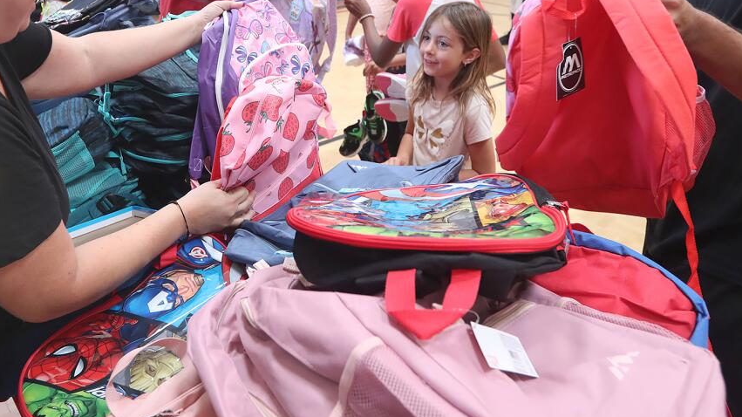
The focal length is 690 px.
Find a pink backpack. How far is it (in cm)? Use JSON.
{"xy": [605, 99], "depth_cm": 114.3}
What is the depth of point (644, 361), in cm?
77.4
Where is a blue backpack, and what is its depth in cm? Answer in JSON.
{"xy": [626, 286], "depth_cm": 94.8}
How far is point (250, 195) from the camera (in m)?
1.282
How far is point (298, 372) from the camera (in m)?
0.813
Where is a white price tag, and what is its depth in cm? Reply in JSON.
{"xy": [503, 351], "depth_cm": 77.9}
